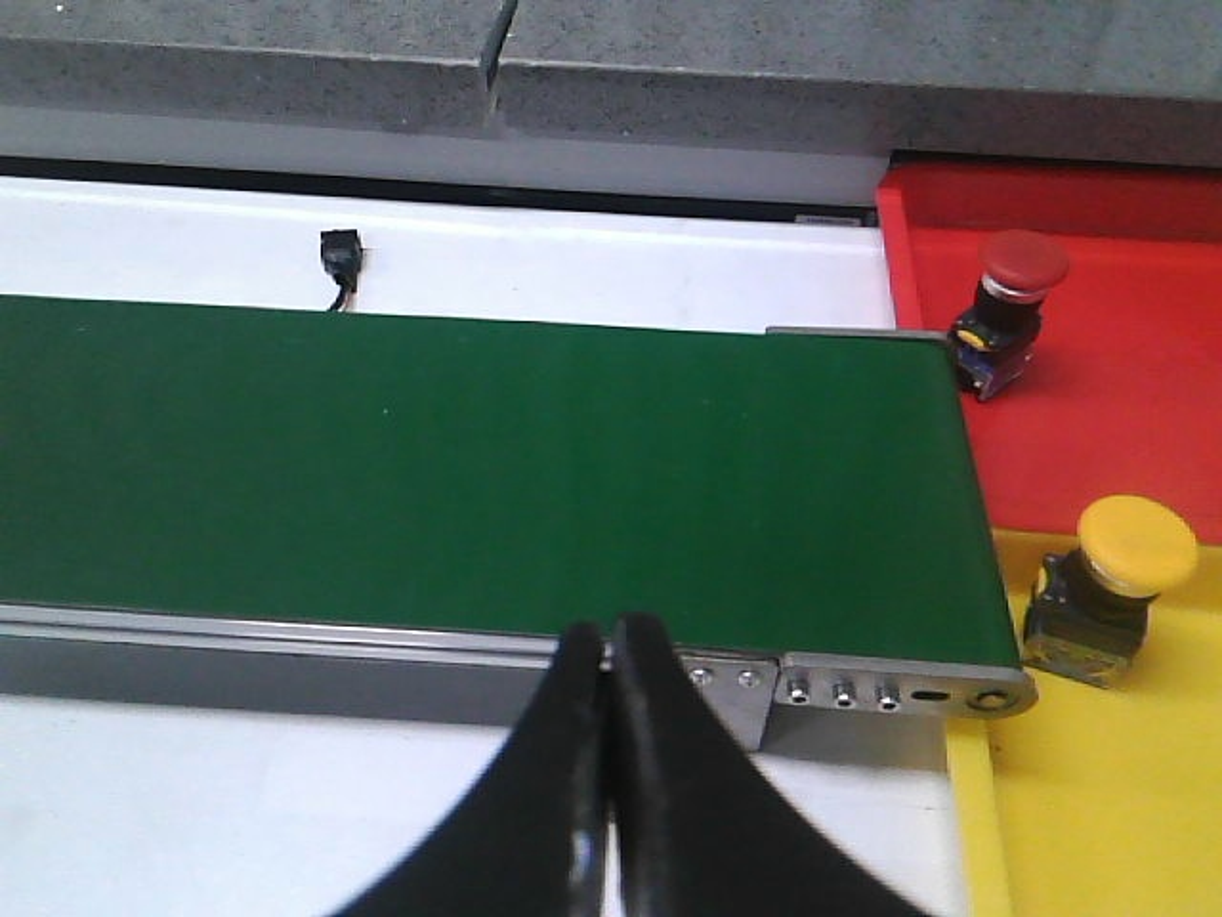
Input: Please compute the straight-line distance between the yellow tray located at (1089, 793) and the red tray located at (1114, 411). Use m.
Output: Best guess: 0.197 meters.
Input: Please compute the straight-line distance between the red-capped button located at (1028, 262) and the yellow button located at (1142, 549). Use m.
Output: Best guess: 0.149 meters.
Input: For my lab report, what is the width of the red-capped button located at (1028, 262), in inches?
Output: Maybe 1.4 inches.
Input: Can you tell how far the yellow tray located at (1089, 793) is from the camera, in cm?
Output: It's roughly 33.8 centimeters from the lens.
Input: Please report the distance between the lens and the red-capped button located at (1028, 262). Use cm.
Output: 41.3 centimeters from the camera.
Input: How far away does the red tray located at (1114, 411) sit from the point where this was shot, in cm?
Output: Close to 45.7 centimeters.
